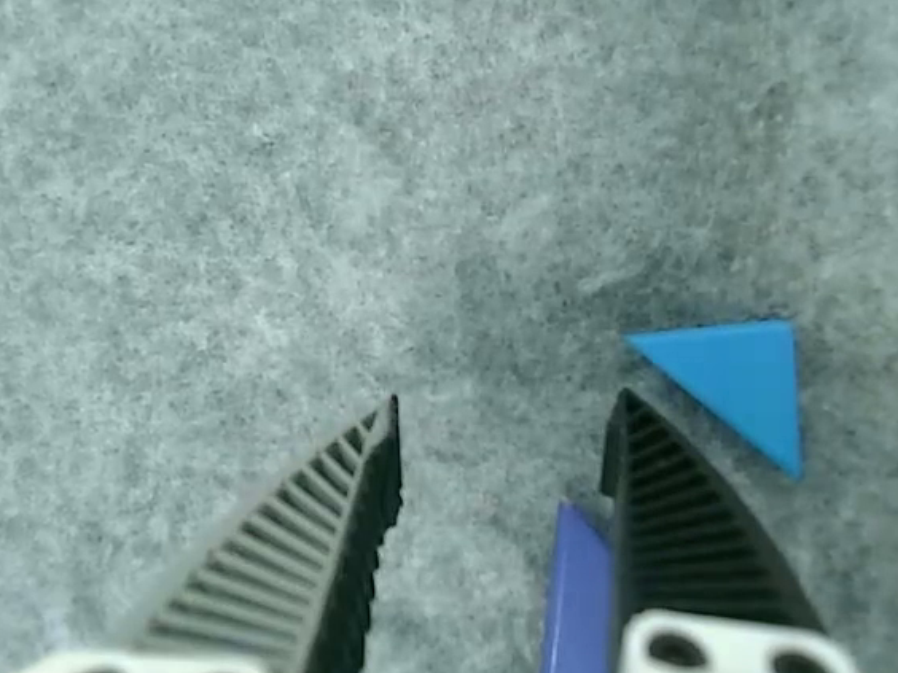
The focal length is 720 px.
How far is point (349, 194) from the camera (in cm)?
16.1
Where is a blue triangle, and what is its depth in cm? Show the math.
Pixel: (737, 368)
Endpoints: (711, 409), (782, 321)
Apparent span = √((782 - 711)² + (409 - 321)²) = 113 px
Actual span ≈ 2.3 cm
Distance from the camera = focal length × actual span / apparent span = 720 × 2.3 / 113 = 14.7 cm
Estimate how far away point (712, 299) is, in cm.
15.4
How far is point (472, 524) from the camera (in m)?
0.158
